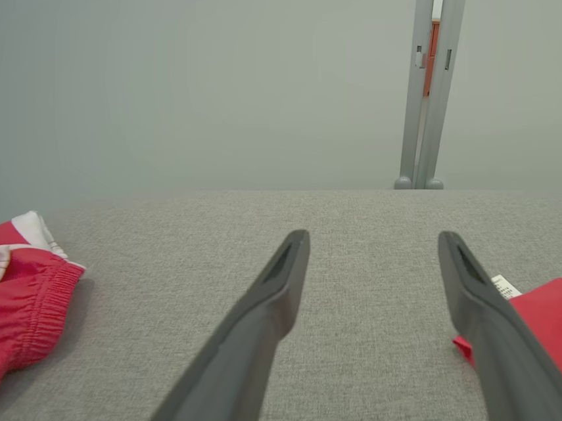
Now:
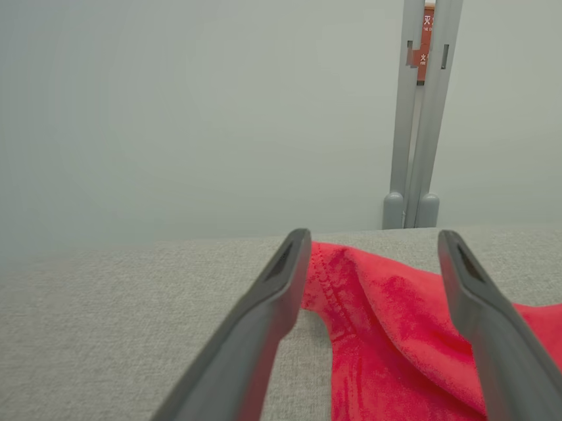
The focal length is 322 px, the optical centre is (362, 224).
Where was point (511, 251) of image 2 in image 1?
[490, 198]
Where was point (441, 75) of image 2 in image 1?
[444, 75]
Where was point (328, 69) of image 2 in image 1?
[351, 69]
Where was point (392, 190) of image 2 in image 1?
[401, 175]
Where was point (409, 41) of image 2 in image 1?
[418, 46]
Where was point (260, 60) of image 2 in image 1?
[296, 59]
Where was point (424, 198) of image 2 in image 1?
[430, 182]
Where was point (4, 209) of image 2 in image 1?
[74, 179]
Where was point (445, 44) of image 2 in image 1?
[448, 49]
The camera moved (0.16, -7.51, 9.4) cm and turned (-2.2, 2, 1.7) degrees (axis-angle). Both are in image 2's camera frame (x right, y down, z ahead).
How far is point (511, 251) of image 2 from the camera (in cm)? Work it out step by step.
Match in image 1: (490, 198)
Lens distortion: small
With the camera's turn undone = (490, 198) rotated by (2.2, -2, -1.7) degrees = (477, 182)
Shift in y = 182 - 251 = -69 px
Pixels from centre = 182 - 224 = -42 px
Depth = (focal length * move down - pixels from centre * move ahead) / shift = (322 * (-7.51) - (-42) * 9.4) / (-69) = (-2418.22 - (-394.8)) / (-69) = -2023.42 / (-69) = 29.3 cm
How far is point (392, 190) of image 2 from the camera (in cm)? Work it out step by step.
Match in image 1: (401, 175)
Lens distortion: small
With the camera's turn undone = (401, 175) rotated by (2.2, -2, -1.7) degrees = (388, 161)
Shift in y = 161 - 190 = -29 px
Pixels from centre = 161 - 224 = -63 px
Depth = (focal length * move down - pixels from centre * move ahead) / shift = (322 * (-7.51) - (-63) * 9.4) / (-29) = (-2418.22 - (-592.2)) / (-29) = -1826.02 / (-29) = 63.0 cm
